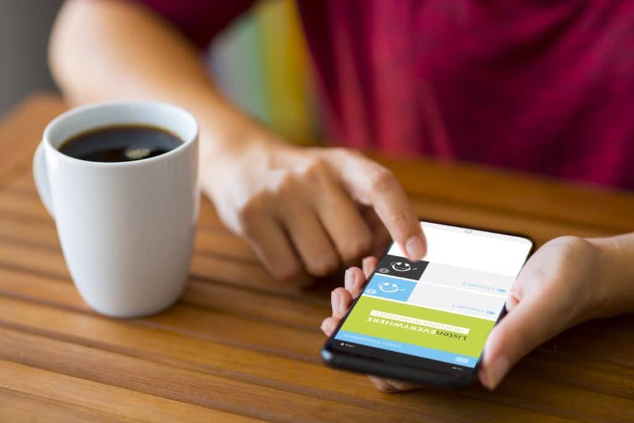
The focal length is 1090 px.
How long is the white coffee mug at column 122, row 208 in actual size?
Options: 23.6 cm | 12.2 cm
12.2 cm
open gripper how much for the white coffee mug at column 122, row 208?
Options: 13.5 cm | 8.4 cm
8.4 cm
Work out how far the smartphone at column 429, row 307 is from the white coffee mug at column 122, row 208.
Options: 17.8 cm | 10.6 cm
17.8 cm
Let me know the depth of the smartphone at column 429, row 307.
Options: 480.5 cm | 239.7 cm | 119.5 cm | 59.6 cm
59.6 cm
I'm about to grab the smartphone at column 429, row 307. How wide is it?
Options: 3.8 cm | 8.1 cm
8.1 cm
